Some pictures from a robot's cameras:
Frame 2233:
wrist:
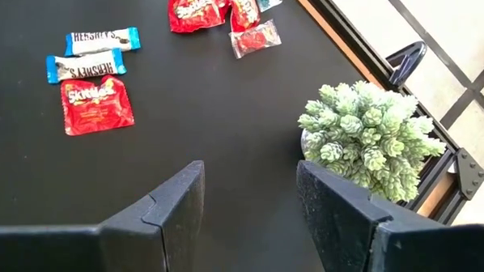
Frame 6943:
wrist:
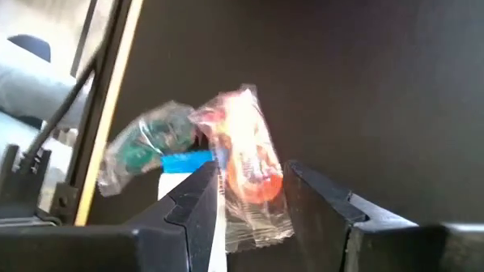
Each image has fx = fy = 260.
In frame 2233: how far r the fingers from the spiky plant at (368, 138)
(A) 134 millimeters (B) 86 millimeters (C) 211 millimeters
C
